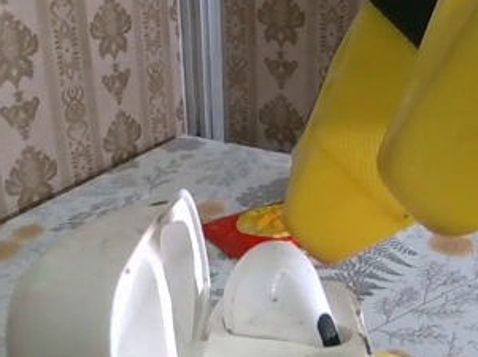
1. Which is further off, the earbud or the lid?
earbud
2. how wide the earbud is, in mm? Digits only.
13
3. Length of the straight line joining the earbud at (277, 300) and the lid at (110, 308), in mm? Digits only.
26
